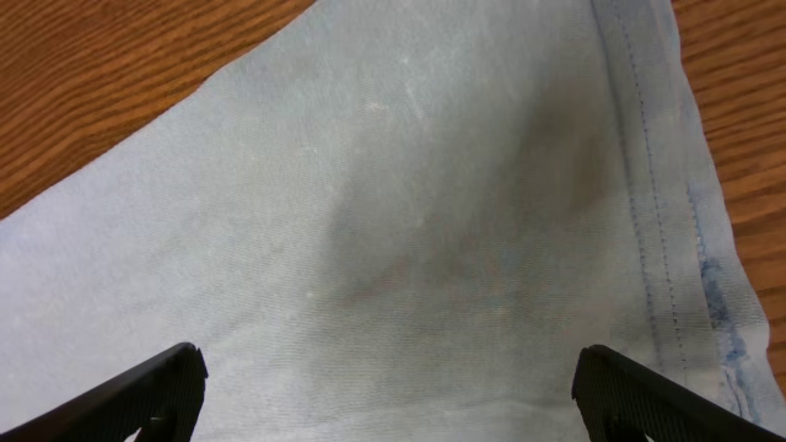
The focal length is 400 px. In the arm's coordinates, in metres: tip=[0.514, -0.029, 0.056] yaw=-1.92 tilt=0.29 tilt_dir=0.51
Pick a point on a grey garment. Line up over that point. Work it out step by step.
Grey garment: pixel (413, 213)
Going straight down, the gripper lands at: (424, 275)
Error right in the image ≈ -0.004 m
Error up in the image ≈ 0.024 m
Image right, in the arm's axes = (cos(yaw), sin(yaw)) = (cos(-1.92), sin(-1.92)) = (-0.342, -0.940)
Image up, in the arm's axes = (-sin(yaw), cos(yaw)) = (0.940, -0.342)
Move = error right × image right + error up × image up = -0.004 × (-0.342, -0.940) + 0.024 × (0.940, -0.342) = (0.024, -0.004) m
Target = tip + move = (0.514, -0.029) + (0.024, -0.004) = (0.538, -0.033) m
Distance to move = √(0.024² + (-0.004)²) = 0.024 m
Lined up before the move (within 0.02 m)? 0.024 ≥ 0.02, so no
